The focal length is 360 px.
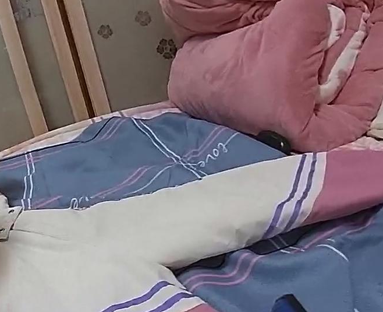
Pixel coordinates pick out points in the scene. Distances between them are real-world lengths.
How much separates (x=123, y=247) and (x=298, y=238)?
202mm

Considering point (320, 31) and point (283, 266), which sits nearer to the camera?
point (283, 266)

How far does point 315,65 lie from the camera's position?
26.87 inches

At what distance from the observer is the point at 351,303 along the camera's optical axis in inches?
10.31

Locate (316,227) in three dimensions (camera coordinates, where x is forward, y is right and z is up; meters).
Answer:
(0.413, 0.154, -0.081)

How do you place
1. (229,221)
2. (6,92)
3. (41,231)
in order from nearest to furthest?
(229,221)
(41,231)
(6,92)

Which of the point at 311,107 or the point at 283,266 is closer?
the point at 283,266

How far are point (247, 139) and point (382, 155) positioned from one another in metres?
0.251

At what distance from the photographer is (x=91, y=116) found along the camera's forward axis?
1.212 m

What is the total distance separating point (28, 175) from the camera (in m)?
0.758

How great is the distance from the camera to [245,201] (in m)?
0.440

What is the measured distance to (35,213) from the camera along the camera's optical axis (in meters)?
0.506

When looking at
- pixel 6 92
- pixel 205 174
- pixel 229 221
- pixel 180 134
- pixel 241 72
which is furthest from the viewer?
pixel 6 92

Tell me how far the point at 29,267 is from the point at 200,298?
8.91 inches

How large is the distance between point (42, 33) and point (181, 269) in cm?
98.4

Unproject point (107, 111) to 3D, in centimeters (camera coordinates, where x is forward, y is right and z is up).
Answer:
(119.5, -28.4, 15.4)

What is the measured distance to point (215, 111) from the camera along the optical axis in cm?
81.2

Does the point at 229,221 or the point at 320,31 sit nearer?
the point at 229,221

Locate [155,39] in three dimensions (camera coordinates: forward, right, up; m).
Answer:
(1.224, -0.114, 0.416)

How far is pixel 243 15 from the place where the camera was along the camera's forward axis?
2.572 feet

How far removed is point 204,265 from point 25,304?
0.656ft

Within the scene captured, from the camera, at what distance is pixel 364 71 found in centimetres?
71.4

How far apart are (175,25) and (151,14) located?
251 mm
